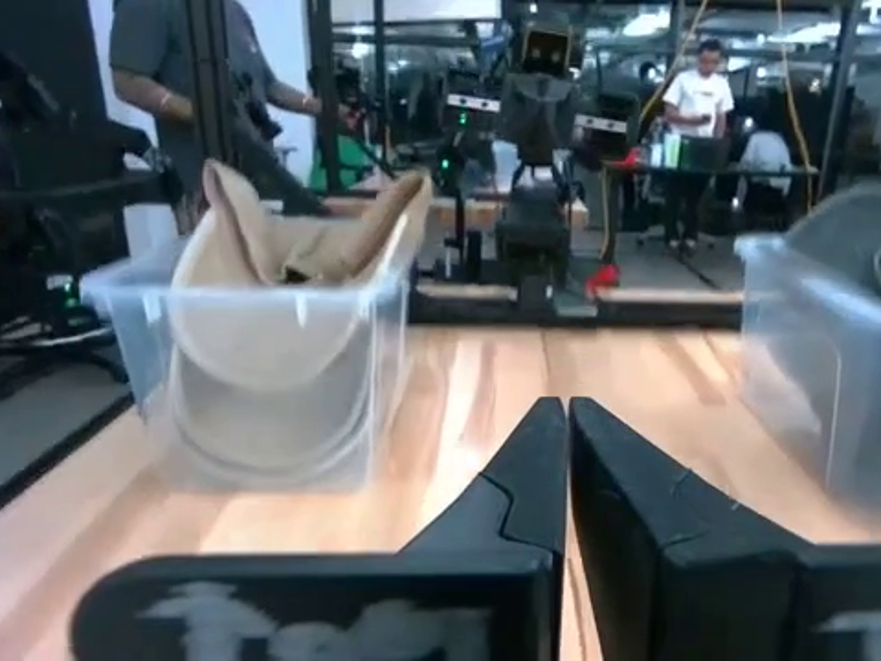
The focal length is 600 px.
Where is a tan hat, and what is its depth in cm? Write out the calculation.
Position in the image: (296, 342)
Edge pixels: (175, 276), (376, 335)
Apparent size = √((376 − 175)² + (335 − 276)²) = 209 px
True size ≈ 14.3 cm
Depth = focal length × true size / apparent size = 600 × 14.3 / 209 = 41.1 cm
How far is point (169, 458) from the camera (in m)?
0.426
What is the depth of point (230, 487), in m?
0.415
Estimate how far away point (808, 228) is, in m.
0.522
